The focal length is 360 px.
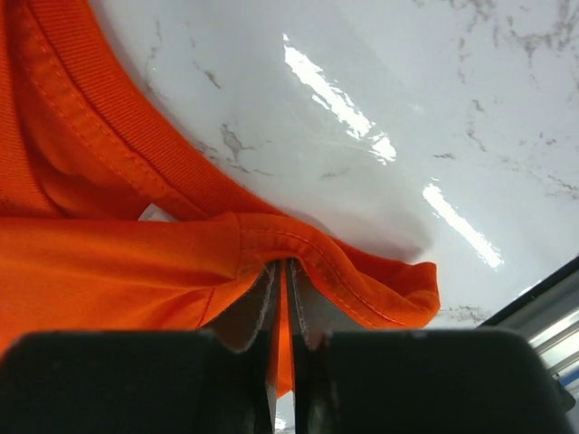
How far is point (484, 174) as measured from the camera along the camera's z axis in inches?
5.77

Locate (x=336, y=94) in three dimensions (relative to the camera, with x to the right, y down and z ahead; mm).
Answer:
(17, -43, 122)

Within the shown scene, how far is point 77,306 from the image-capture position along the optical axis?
0.466 ft

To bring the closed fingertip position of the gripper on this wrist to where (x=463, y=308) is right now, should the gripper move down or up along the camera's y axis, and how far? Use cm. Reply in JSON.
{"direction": "down", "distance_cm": 2.8}

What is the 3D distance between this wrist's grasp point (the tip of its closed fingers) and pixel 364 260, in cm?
3.7

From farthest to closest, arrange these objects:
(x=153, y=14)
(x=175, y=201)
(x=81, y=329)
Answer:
(x=81, y=329), (x=175, y=201), (x=153, y=14)

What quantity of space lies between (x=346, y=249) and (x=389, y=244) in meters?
0.021

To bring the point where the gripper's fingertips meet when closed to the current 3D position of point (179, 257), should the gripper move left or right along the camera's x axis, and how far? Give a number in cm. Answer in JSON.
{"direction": "left", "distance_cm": 3.8}

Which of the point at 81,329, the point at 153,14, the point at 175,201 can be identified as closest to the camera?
the point at 153,14

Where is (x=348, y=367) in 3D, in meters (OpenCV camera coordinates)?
(0.006, 0.014, 0.032)

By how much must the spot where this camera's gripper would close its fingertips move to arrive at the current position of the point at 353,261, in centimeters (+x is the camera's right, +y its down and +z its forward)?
(3.1, -0.1, 0.9)

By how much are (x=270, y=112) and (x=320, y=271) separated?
0.063m

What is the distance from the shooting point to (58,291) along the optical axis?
0.449ft

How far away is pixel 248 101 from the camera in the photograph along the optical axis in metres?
0.119

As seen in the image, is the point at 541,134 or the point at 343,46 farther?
the point at 541,134

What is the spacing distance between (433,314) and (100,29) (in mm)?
163

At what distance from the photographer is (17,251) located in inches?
4.82

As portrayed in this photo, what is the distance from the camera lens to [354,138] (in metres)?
0.131

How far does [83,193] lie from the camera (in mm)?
125

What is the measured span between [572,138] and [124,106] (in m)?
0.172

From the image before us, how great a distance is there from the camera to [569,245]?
17.5cm

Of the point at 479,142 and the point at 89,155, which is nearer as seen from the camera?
the point at 89,155

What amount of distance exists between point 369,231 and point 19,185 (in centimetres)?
13.2

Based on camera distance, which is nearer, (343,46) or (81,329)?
(343,46)

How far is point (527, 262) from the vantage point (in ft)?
0.581

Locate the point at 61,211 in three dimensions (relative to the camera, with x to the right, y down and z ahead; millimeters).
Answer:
(-82, -2, 127)
